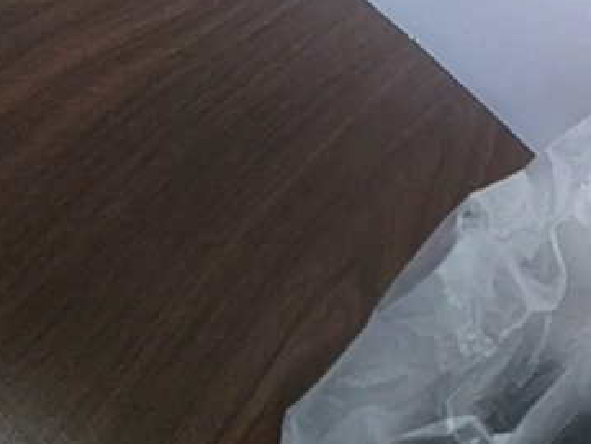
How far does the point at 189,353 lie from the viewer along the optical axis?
165 mm

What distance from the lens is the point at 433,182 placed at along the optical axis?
0.985 ft

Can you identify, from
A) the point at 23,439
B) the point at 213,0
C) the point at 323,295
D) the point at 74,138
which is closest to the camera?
the point at 23,439

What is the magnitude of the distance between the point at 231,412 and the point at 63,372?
0.05 m

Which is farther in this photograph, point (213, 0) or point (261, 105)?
point (213, 0)

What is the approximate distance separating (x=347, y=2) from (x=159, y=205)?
264 millimetres

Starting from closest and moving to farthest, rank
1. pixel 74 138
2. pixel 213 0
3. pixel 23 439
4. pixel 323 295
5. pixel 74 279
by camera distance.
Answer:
1. pixel 23 439
2. pixel 74 279
3. pixel 74 138
4. pixel 323 295
5. pixel 213 0

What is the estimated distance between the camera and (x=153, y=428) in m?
0.14

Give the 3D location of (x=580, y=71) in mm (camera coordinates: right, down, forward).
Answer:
(243, -132, 418)

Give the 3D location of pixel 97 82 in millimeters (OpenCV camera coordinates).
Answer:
(-80, -55, 207)

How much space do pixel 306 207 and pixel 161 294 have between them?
0.269 ft

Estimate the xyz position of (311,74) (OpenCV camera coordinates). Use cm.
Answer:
(0.8, -8.1, 29.7)

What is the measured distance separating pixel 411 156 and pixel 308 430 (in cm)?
18.4

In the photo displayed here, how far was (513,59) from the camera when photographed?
440 millimetres

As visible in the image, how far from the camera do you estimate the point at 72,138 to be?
0.612ft

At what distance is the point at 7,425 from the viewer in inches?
4.85

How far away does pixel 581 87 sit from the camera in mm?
425

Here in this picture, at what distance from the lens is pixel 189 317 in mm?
172

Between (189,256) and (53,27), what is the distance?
0.12 metres

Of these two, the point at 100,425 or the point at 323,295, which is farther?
the point at 323,295

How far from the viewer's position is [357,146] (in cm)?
27.9

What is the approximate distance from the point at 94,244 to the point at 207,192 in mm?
52

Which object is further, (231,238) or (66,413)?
(231,238)
